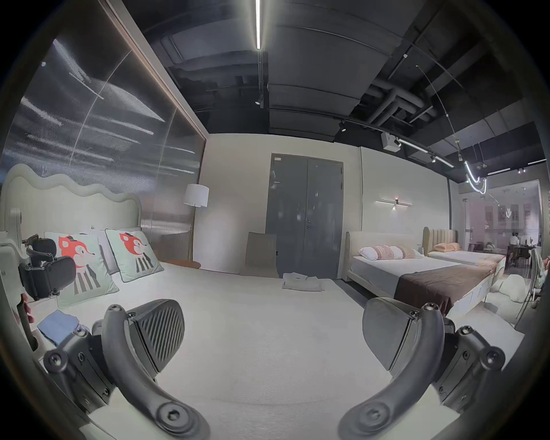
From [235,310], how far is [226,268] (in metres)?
2.237

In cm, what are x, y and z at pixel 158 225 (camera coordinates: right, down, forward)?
(-155.3, 5.2, 181.0)

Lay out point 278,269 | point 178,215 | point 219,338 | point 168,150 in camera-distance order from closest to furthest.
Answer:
1. point 219,338
2. point 168,150
3. point 178,215
4. point 278,269

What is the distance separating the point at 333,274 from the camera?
295.3 centimetres

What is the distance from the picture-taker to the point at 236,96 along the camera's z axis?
2.883 meters

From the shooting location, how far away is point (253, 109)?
9.764 feet

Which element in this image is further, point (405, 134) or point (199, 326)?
point (405, 134)

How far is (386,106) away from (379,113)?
0.945 ft

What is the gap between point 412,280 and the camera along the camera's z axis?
1.198 m

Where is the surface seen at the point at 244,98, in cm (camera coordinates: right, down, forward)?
(-68.2, -274.2, 292.6)

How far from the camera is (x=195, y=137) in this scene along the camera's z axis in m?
2.506

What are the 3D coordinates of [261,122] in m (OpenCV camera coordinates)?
(-0.272, -2.053, 2.982)

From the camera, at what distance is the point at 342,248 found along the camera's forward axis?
295.9 centimetres

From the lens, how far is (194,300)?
0.761 m

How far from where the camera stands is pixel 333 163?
3.023 metres

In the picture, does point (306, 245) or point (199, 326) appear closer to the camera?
point (199, 326)

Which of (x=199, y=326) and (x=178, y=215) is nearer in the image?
(x=199, y=326)

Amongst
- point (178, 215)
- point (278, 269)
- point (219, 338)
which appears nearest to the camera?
point (219, 338)

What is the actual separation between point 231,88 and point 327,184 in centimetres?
285.2

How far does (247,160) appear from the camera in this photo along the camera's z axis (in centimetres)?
295.6

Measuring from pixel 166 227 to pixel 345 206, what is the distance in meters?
3.116

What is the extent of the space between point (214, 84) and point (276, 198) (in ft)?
9.100

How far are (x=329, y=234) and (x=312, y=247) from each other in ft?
1.369
